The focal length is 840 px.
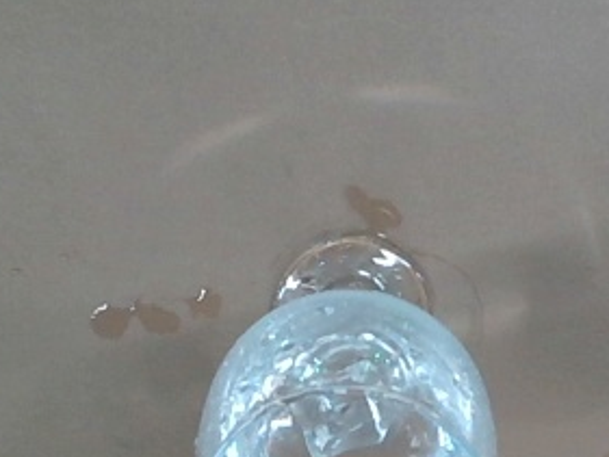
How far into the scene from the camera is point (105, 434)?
379 millimetres

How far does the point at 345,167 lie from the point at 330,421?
7.40 inches

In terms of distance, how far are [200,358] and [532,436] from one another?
152 mm

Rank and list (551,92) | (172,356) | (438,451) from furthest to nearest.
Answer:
(172,356) → (551,92) → (438,451)

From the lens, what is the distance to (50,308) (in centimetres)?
37.4

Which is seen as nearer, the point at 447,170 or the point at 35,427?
the point at 447,170

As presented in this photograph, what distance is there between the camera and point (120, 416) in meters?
0.378

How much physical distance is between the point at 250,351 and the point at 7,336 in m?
0.216

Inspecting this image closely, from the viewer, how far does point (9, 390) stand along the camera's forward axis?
0.380 m

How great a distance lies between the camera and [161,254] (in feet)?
1.204

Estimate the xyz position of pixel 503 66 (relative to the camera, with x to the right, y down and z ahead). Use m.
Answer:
(0.083, -0.067, 0.346)

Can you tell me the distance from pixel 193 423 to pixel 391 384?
0.686 feet

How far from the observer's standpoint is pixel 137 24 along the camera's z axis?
35.6 centimetres

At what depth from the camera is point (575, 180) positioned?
0.350 metres

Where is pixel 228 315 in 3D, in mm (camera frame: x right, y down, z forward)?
(-32, 38, 369)

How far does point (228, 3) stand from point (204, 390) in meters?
0.163

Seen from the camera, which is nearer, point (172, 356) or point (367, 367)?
point (367, 367)

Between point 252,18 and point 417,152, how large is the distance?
0.085 metres

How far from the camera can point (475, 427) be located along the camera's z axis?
181 millimetres

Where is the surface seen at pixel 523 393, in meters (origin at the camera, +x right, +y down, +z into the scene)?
(0.098, 0.074, 0.363)

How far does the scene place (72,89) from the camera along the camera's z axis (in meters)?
0.361

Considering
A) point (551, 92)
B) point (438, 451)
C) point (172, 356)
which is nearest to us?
point (438, 451)

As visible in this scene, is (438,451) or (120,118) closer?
(438,451)
